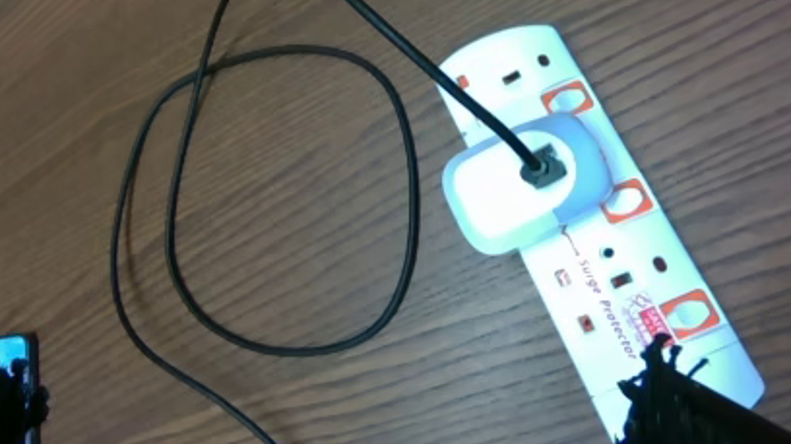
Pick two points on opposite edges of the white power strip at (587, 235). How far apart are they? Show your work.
Physical span ≈ 6.4 cm
Opposite edges: (527, 266), (655, 202)
Span in the image = √((655 - 527)² + (266 - 202)²) = 143 px
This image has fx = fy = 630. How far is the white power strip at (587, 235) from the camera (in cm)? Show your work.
Distance from the camera = focal length · physical span / span in the image = 630 · 6.4 / 143 = 28.2 cm
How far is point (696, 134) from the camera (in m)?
0.298
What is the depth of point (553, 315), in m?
0.290
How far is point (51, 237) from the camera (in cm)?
47.4
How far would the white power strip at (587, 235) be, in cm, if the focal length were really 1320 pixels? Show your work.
Distance from the camera = focal length · physical span / span in the image = 1320 · 6.4 / 143 = 59.1 cm
